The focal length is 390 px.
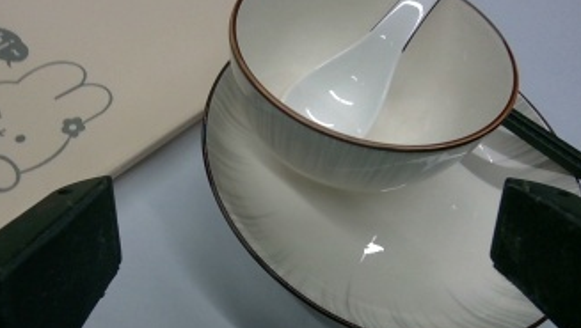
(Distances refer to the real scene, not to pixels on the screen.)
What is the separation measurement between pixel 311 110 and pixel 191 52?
93 millimetres

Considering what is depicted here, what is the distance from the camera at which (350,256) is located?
16.5cm

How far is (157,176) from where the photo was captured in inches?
7.17

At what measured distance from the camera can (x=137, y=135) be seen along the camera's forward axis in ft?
0.619

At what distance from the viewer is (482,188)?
0.688ft

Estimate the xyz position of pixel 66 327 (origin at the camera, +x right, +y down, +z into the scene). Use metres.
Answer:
(-0.040, 0.030, 0.067)

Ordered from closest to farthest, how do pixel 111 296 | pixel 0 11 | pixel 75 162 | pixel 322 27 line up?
pixel 111 296
pixel 75 162
pixel 322 27
pixel 0 11

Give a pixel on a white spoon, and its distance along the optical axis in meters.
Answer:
(358, 70), 0.188 meters

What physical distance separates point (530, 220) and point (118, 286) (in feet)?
0.468

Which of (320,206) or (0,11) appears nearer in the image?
(320,206)

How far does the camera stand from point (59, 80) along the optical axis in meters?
0.199

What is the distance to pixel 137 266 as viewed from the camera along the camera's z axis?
157mm

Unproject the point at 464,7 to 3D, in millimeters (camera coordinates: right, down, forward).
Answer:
(79, -72, 181)

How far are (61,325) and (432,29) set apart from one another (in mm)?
192

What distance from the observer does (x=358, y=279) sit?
15.5 centimetres

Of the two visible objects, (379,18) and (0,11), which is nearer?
(379,18)

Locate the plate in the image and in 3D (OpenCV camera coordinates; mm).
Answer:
(393, 281), at (42, 49, 162)

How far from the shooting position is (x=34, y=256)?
0.058 meters

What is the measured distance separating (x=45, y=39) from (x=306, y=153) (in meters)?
0.178
